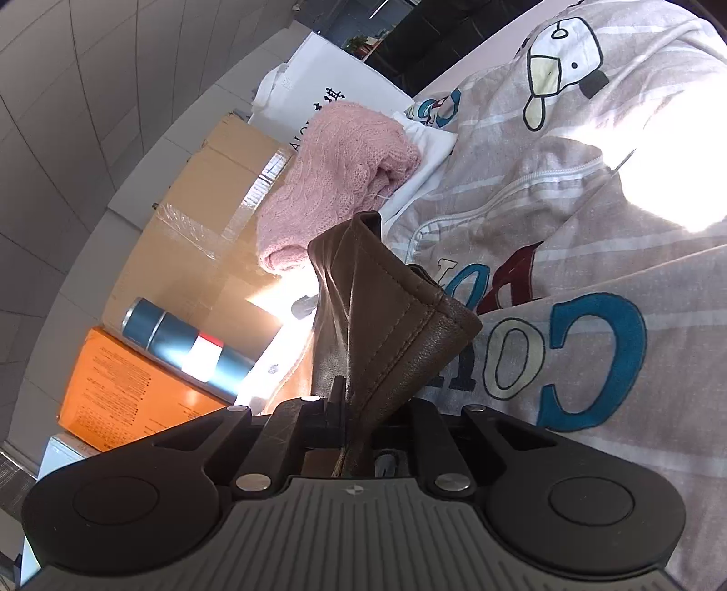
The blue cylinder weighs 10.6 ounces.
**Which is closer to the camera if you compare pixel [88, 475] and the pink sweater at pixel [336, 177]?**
pixel [88, 475]

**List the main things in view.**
Brown leather-like item, printed grey fabric, pink knitted item, cardboard box, orange box, blue cylinder, black gripper

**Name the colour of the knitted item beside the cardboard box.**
Pink

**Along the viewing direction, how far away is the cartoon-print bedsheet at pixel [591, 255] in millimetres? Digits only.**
118

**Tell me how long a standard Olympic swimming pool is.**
A standard Olympic swimming pool is 50 metres long.

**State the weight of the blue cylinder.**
10.6 ounces

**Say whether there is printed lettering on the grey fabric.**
Yes, there is.

